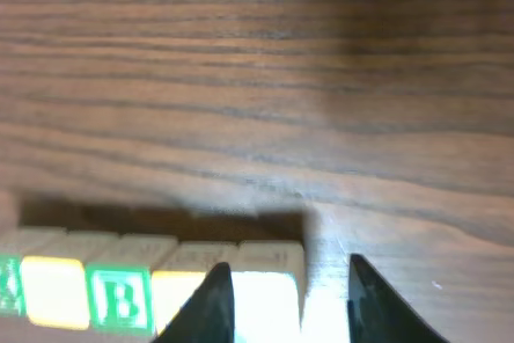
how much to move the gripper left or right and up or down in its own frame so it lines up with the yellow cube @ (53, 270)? left by 9.7 cm / down by 4.1 cm
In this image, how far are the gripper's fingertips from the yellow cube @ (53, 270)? 11.7 cm
